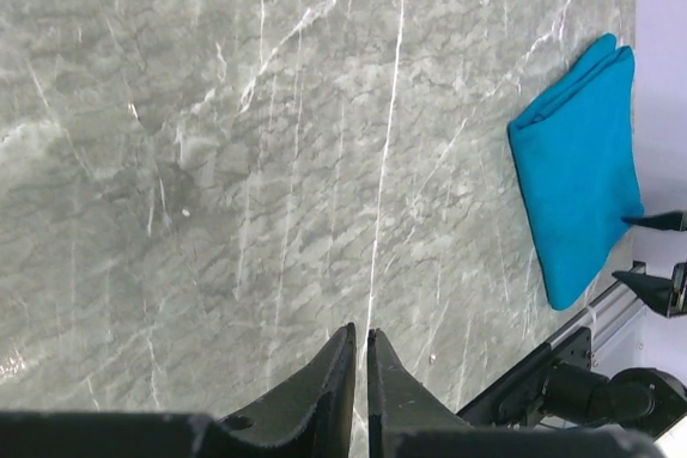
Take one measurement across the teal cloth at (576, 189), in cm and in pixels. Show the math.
Real span ≈ 24.8 cm
Endpoints: (569, 72), (583, 292)
Apparent span = √((583 - 569)² + (292 - 72)²) = 220 px
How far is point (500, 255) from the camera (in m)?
0.46
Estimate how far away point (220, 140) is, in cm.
26.4
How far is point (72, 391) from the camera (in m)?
0.23
